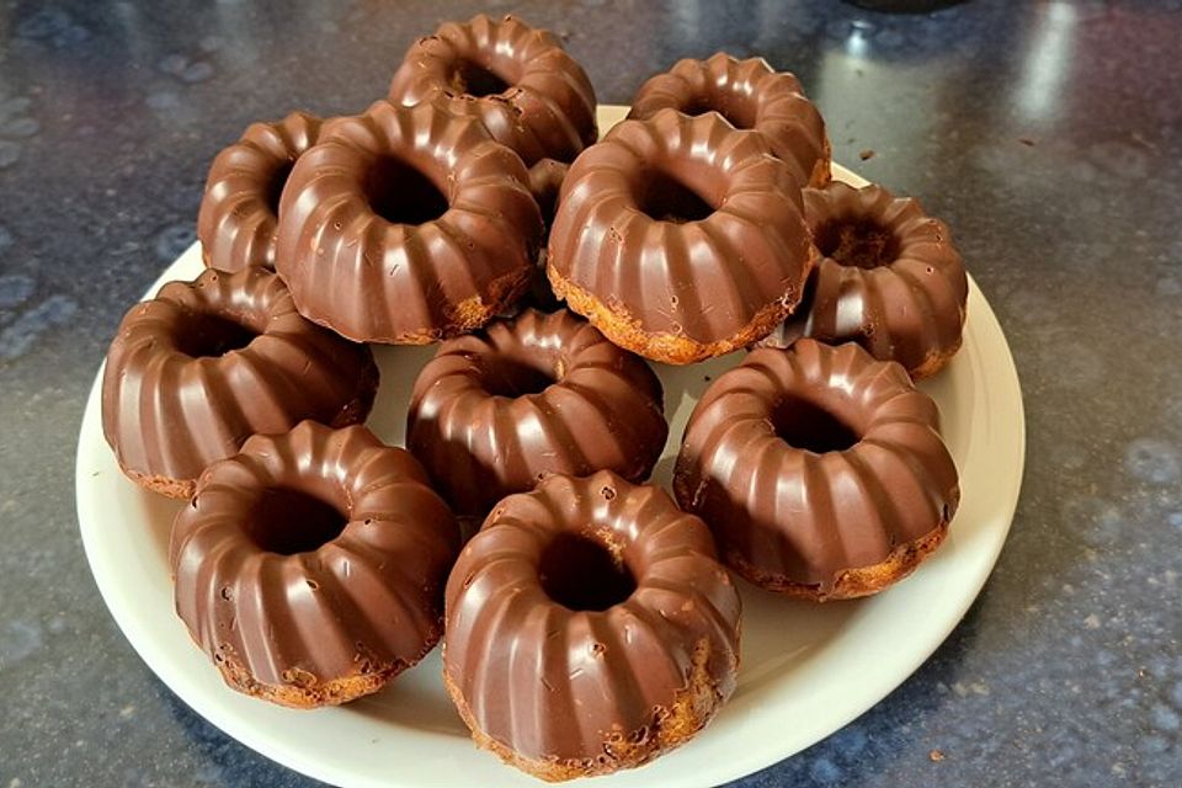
### Give me a length estimate for the cake center hole at (x=293, y=522). A rough figure will do.
26mm

### Distance of the cake center hole at (x=293, y=522) from the lens? A rough figure will do.
517mm

### For this image, determine the depth of the mini bundt cake at (x=589, y=627). A rough figure will do.
458mm

### Would you mind estimating how wide the mini bundt cake at (x=589, y=627) is? A rough figure will do.
75mm

